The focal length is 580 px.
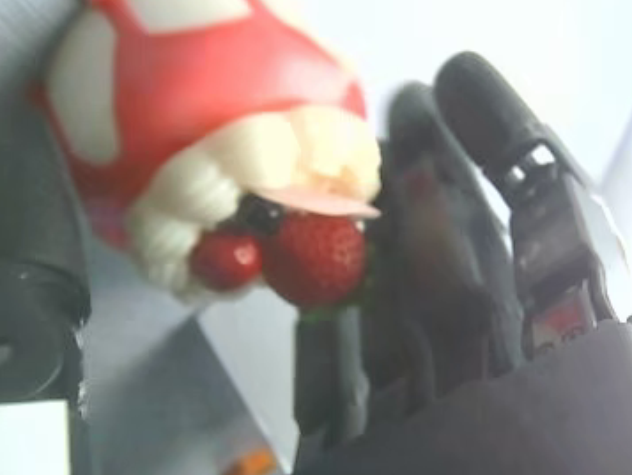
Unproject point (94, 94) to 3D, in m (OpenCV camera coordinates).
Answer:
(-0.039, -0.025, 0.112)

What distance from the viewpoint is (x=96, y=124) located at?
0.366 ft

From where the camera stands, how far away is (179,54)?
4.33 inches

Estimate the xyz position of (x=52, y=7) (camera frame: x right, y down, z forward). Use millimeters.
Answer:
(-50, -43, 121)

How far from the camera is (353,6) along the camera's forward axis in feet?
0.535

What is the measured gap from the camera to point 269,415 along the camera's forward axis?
0.690 feet

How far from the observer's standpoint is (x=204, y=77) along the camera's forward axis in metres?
0.108

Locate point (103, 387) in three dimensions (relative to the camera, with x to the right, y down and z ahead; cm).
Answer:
(-8.9, 6.3, 24.5)

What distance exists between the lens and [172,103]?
0.352 feet

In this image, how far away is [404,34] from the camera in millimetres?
182

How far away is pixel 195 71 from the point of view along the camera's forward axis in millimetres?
109

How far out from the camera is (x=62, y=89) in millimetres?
117
